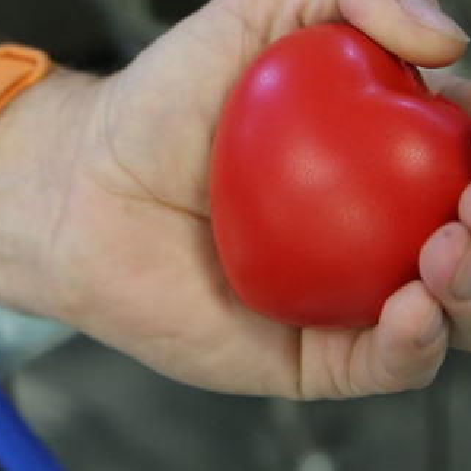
Compute the depth of the red heart-shaped stress ball @ (333, 178) in camera coordinates. Roughly is fine. Use a full sentence.
Answer:
Looking through the camera, the red heart-shaped stress ball @ (333, 178) is about 360 millimetres away.
Say the depth of the spot at pixel (5, 108). Roughly is fine. Use a full sentence.
Answer:
The z-distance from the camera to the spot at pixel (5, 108) is 469 millimetres.
What depth would a depth sensor at the camera report for the spot at pixel (168, 260)? Roughly is fine. Use a full sentence.
Answer:
The scene depth at the spot at pixel (168, 260) is 422 millimetres.
How far back from the lens is the spot at pixel (269, 78)? Roughly is fine. Use a full sentence.
Answer:
The spot at pixel (269, 78) lies at roughly 374 millimetres from the camera.
